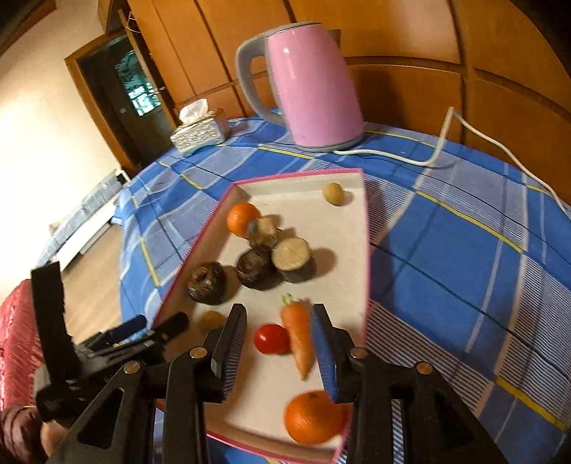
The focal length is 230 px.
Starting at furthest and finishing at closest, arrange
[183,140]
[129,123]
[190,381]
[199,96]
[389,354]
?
1. [129,123]
2. [199,96]
3. [183,140]
4. [389,354]
5. [190,381]

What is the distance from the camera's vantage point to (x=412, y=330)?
15.0cm

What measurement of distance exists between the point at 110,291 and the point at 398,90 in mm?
1812

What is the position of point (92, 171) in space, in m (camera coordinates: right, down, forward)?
(-2.186, -0.753, 1.809)

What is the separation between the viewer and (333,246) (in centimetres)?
22.9

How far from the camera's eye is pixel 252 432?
118 millimetres

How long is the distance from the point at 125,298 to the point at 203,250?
0.240m

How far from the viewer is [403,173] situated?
0.942ft

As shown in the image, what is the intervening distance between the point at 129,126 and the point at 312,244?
4557mm

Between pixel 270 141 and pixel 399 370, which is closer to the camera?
pixel 399 370

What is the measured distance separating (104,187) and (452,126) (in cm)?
260.1

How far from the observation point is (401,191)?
0.263 meters

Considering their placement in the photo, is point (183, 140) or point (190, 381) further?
point (183, 140)

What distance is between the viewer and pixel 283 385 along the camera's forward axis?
0.469 feet

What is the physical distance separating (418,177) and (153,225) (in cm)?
45.8

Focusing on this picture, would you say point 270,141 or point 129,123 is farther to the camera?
point 129,123

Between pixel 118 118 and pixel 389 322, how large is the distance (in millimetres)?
4701

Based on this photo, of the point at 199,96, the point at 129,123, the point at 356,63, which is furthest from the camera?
the point at 129,123

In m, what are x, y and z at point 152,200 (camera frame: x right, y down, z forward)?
(-0.326, -0.082, 0.486)

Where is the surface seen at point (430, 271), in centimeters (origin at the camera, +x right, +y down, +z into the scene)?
(13.9, 3.5, 18.1)

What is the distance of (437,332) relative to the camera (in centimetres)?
14.1

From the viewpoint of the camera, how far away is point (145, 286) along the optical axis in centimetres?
27.4

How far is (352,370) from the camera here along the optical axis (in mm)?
70
